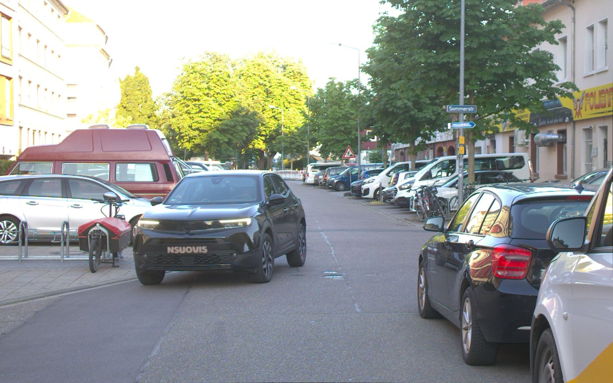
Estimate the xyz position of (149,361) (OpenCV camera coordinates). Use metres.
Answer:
(-1.26, 1.41, 8.94)

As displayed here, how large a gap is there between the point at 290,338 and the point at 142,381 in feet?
7.56

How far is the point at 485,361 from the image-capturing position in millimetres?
8288

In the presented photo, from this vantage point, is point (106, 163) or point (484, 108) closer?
point (106, 163)

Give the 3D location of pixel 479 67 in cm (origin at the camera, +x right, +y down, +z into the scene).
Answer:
(524, -359, 3282)

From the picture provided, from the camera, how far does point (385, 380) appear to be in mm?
8087

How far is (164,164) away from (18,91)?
41375mm

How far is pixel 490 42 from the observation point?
32065 mm

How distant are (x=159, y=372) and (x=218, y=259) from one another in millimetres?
5843

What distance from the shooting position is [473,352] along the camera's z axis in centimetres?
847

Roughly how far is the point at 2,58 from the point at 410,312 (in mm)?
51613

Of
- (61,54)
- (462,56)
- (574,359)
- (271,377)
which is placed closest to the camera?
(574,359)

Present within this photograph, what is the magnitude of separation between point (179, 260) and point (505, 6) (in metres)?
19.7

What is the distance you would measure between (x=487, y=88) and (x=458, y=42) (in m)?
1.63

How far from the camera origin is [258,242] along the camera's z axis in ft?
46.9

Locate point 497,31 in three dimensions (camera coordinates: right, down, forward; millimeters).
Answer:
(5578, -4484, 31538)

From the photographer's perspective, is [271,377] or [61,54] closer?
[271,377]

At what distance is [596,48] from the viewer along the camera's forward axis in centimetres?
3817

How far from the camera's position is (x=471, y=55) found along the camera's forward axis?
30.0m

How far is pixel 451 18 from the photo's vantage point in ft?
106

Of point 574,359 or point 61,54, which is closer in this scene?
point 574,359

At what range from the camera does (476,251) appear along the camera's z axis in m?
8.53

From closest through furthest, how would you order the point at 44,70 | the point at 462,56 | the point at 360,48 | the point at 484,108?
the point at 484,108 → the point at 462,56 → the point at 360,48 → the point at 44,70
